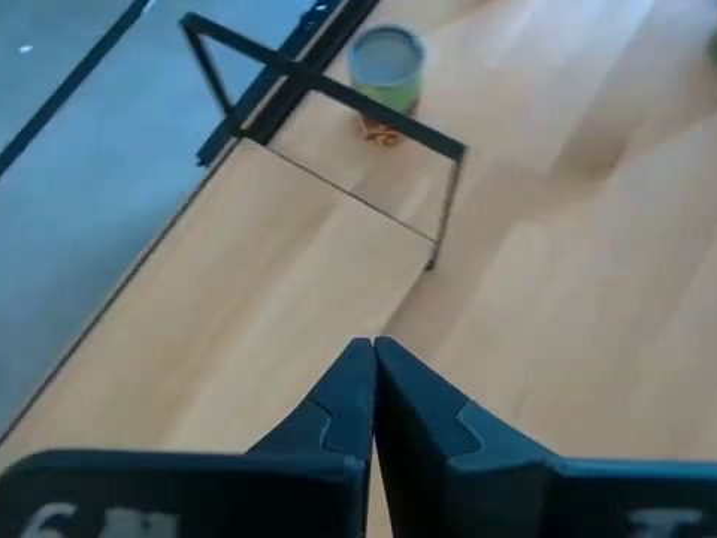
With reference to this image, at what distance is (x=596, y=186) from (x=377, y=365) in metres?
0.416

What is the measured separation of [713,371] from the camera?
15.11 inches

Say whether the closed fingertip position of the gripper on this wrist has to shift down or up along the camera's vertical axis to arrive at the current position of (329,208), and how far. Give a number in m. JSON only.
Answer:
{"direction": "up", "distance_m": 0.070}

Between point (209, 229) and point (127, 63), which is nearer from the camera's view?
point (209, 229)

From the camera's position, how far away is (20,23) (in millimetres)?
1749

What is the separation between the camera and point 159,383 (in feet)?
1.196

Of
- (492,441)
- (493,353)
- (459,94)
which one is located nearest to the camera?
(492,441)

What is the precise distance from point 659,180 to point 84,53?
189.3 centimetres

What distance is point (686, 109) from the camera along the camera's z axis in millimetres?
458

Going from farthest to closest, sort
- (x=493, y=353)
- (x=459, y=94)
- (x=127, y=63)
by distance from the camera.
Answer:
(x=127, y=63)
(x=459, y=94)
(x=493, y=353)

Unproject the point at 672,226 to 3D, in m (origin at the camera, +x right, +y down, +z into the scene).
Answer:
(0.263, -0.036, 0.424)

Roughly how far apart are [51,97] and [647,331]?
190.4 centimetres

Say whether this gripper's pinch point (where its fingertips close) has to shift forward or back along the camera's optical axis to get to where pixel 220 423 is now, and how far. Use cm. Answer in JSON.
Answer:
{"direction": "forward", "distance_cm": 24.2}

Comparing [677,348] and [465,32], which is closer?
[677,348]

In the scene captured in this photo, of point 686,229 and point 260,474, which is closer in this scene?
point 260,474

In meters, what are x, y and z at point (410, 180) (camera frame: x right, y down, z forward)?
(0.047, -0.082, 0.455)

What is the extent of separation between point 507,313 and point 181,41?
1671 mm

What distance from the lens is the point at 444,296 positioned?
41.7cm

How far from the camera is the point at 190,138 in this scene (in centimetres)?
151.2

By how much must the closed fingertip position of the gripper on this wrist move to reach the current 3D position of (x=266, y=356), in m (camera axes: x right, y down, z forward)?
(-0.073, 0.047, 0.256)

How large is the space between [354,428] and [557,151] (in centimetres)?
44.8

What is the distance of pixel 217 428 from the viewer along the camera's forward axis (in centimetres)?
35.1

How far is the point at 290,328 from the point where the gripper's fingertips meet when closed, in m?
0.269

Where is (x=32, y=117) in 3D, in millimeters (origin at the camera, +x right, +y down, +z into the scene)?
(-1139, -529, 1598)

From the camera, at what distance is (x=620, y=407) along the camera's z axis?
38.0cm

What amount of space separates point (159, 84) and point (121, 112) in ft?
0.520

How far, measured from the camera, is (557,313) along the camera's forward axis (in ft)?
1.333
